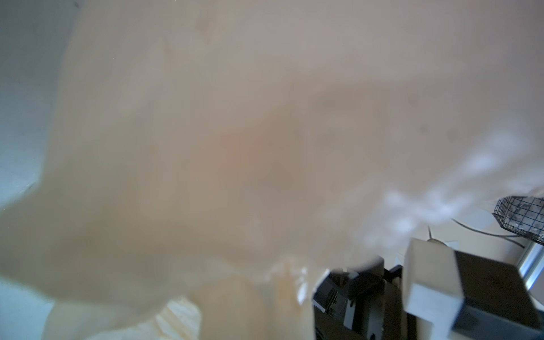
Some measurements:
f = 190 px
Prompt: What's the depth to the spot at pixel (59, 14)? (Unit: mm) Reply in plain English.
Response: The spot at pixel (59, 14) appears at a camera distance of 100 millimetres.

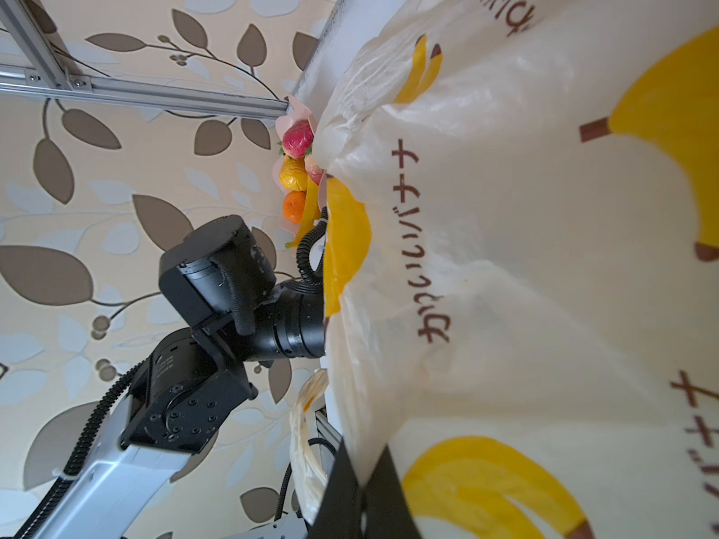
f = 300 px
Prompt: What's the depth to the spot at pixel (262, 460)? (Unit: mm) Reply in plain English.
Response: The spot at pixel (262, 460) appears at a camera distance of 760 millimetres.

